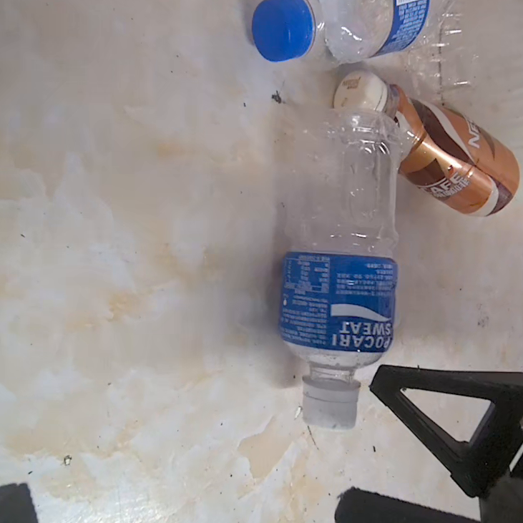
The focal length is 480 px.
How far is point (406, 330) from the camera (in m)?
0.385
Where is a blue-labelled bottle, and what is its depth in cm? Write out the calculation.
Position in the image: (339, 276)
Opposite edges: (283, 268), (396, 269)
Size in the image = √((396 − 283)² + (269 − 268)²) = 113 px
Physical size ≈ 6.1 cm
Distance from the camera = focal length × physical size / size in the image = 480 × 6.1 / 113 = 25.9 cm
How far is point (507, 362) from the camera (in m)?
0.521
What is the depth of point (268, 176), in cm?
28.1
